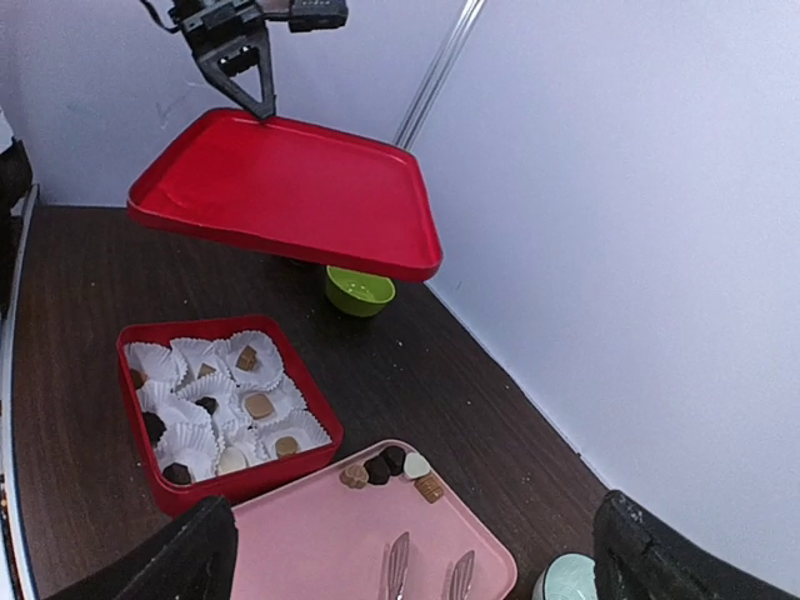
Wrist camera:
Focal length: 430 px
I want to touch the pink tray at x=315, y=538. How should I move, in my own frame? Answer: 3.3 inches left, then 9.9 inches down, then 6.3 inches forward
I want to touch the red lid. How should I move, in my own frame? Answer: 3.6 inches left, then 1.8 inches up, then 8.7 inches forward
Is the red box at x=240, y=486 positioned to the left or right of the gripper in this frame? Answer: left
How far forward, along the gripper's axis, is the chocolate at x=393, y=455 from the tips of the jaws? Answer: 10.9 inches
What lateral correction lines the TCP up with the chocolate at x=393, y=455? Answer: 0.7 inches left
What's the approach-axis offset to the red box at x=240, y=486 from the fingertips? Answer: 6.5 inches
